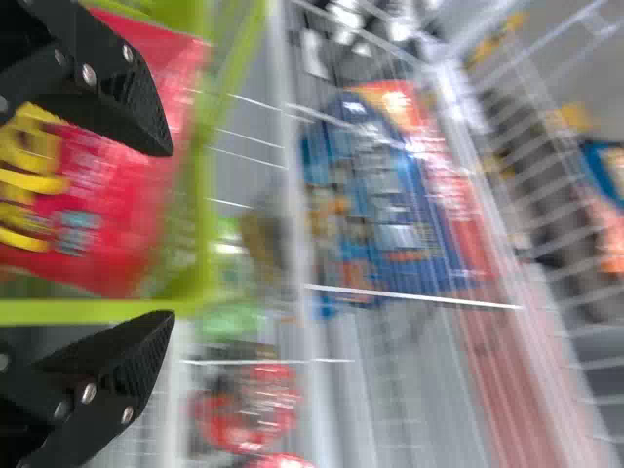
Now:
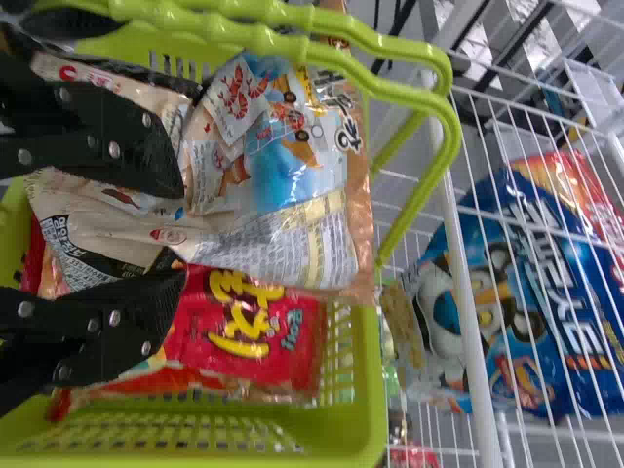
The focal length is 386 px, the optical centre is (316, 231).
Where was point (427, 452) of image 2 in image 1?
[281, 368]
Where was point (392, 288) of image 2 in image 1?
[248, 214]
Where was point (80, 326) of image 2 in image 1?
on the gripper
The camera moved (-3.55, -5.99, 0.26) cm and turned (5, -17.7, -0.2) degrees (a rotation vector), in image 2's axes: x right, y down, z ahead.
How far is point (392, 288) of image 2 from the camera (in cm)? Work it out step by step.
Same point in image 1: (248, 214)
Lens distortion: small
Corrected for the turn = (248, 214) rotated by (-5, 17.7, 0.2) degrees = (368, 248)
Disparity in y = 248 - 288 = -40 px
Pixels from centre = 248 - 231 = 17 px
Depth = (focal length × move down - pixels from centre × move ahead) / disparity = (386 × (-5.99) - 17 × 0.26) / (-40) = (-2312.14 - 4.42) / (-40) = -2316.56 / (-40) = 57.9 cm
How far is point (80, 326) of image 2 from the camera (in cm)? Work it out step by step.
Same point in image 1: it moves with the camera, so can't triangulate
Depth by eye ≈ 11.3 cm
